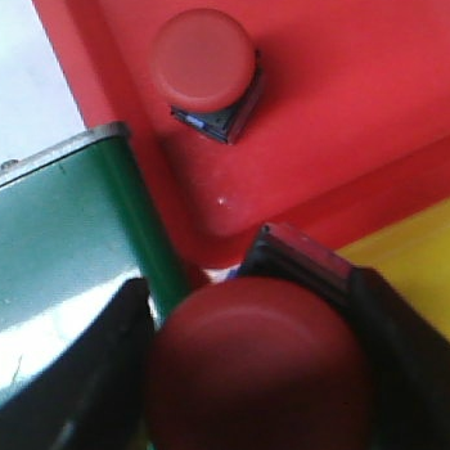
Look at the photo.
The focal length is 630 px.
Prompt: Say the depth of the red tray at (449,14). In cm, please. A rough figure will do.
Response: The depth is 30 cm.

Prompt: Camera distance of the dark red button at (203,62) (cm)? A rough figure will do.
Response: Maybe 22 cm.

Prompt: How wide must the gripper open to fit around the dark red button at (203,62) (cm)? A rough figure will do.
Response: roughly 4 cm

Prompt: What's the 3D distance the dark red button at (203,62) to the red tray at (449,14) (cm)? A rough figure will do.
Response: 14 cm

